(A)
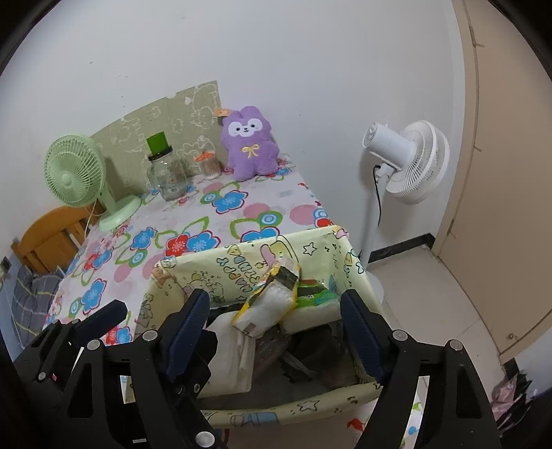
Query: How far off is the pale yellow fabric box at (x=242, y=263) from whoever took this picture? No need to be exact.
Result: 21 centimetres
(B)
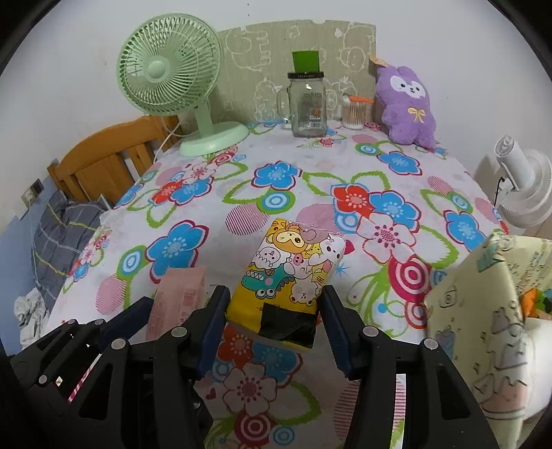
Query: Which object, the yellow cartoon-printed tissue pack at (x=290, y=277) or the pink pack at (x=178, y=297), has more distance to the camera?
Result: the pink pack
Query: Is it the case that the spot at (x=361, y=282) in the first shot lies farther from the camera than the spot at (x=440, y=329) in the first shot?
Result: no
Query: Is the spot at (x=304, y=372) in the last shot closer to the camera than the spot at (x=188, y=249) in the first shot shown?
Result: yes
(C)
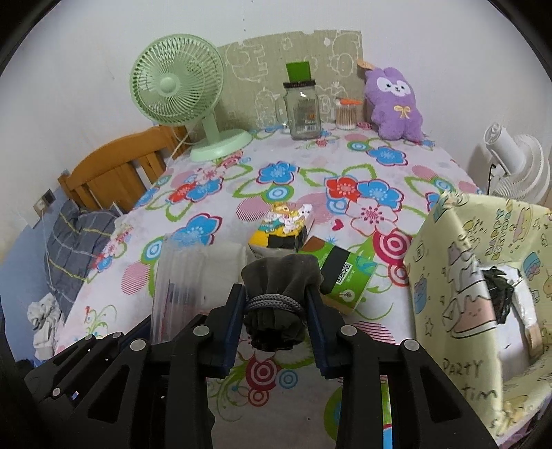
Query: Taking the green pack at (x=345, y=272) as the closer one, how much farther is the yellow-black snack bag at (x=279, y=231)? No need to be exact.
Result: 5 centimetres
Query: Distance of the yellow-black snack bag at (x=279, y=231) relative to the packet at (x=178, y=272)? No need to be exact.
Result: 12 centimetres
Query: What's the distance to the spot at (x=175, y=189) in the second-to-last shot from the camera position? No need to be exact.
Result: 33 centimetres
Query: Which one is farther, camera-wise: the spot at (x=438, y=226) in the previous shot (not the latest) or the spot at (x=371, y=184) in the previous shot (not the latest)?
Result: the spot at (x=371, y=184) in the previous shot (not the latest)
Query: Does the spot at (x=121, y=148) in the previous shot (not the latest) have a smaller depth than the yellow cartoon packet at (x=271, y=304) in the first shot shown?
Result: no
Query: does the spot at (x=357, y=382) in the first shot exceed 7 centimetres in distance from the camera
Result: yes
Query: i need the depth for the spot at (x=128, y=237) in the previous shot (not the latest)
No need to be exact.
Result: 26 centimetres
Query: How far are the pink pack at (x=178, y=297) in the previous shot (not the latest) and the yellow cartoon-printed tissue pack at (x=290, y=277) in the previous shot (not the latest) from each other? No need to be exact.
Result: 8 centimetres
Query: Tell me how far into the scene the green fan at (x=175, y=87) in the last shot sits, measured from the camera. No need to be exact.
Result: 30 centimetres
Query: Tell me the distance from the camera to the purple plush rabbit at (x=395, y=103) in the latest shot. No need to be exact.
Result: 36 centimetres
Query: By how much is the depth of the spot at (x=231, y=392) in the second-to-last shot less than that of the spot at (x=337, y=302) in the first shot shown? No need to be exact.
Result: 4 centimetres
